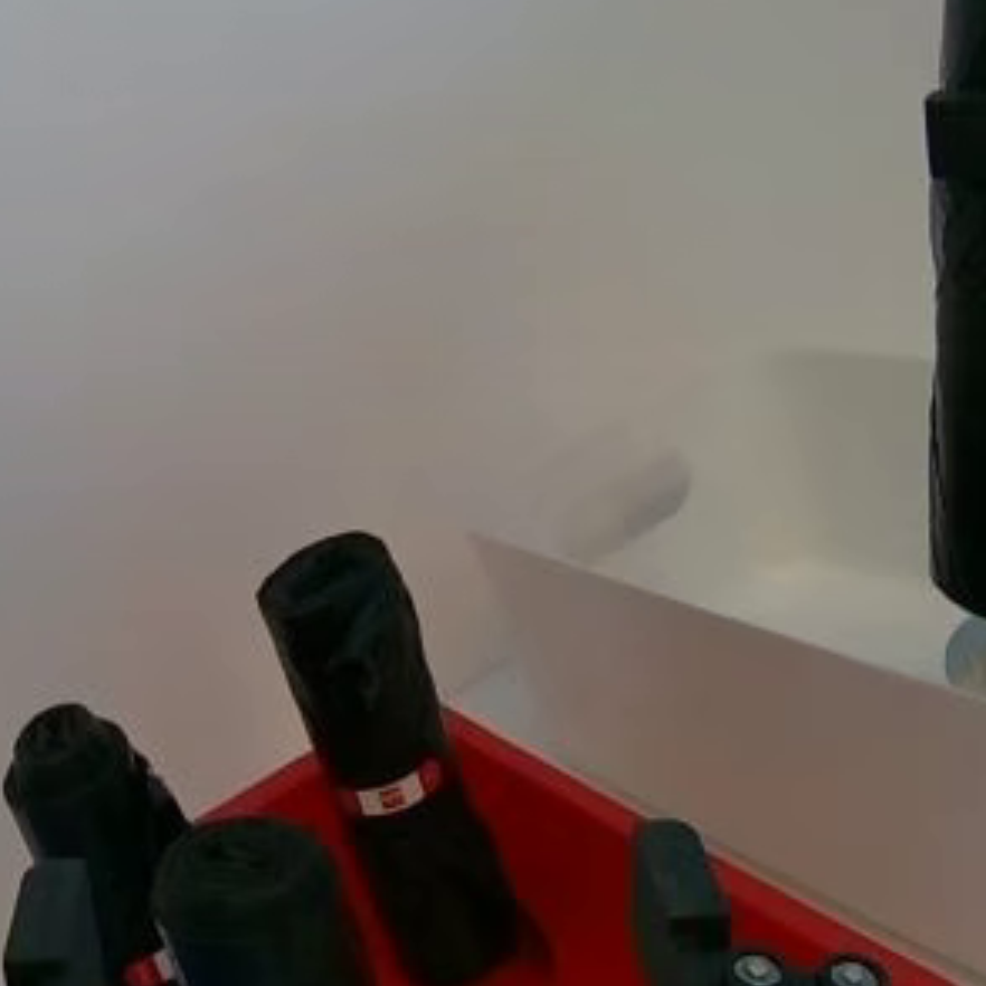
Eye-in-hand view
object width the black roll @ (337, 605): 38 mm
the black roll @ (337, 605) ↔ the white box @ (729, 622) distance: 126 mm
